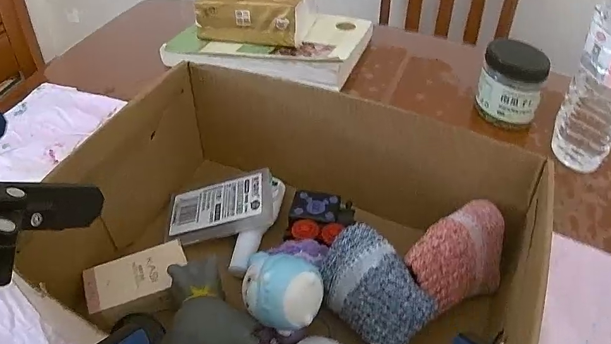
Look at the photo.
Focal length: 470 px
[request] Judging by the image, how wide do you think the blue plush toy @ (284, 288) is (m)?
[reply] roughly 0.048 metres
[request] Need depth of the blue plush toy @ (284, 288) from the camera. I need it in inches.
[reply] roughly 10.4 inches
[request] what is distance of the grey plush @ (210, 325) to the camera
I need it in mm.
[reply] roughly 271 millimetres
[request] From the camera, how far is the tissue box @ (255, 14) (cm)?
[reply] roughly 50.8 centimetres
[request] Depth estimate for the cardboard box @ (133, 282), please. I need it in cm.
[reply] roughly 31.1 centimetres
